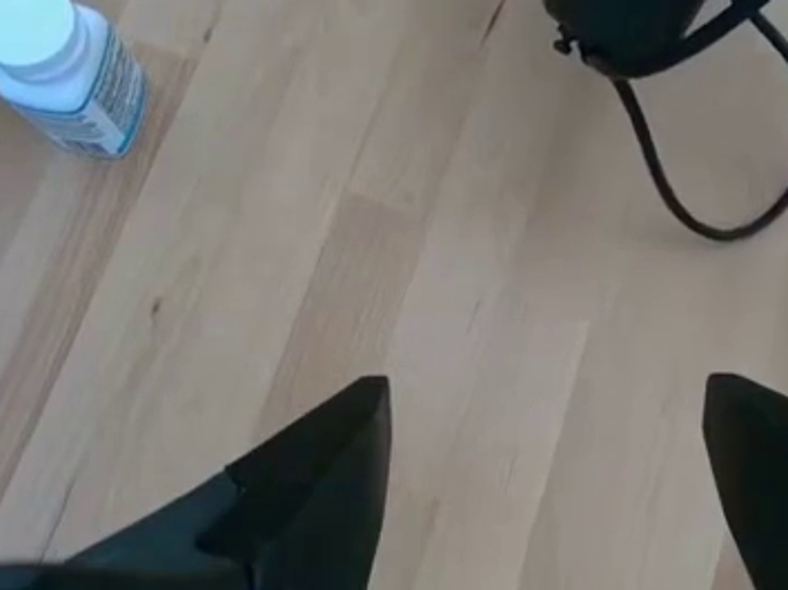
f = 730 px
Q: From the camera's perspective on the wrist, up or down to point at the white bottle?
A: up
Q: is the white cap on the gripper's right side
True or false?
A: false
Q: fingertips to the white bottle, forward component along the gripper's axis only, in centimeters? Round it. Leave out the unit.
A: 22
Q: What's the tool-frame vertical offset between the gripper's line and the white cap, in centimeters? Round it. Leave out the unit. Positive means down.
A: -5
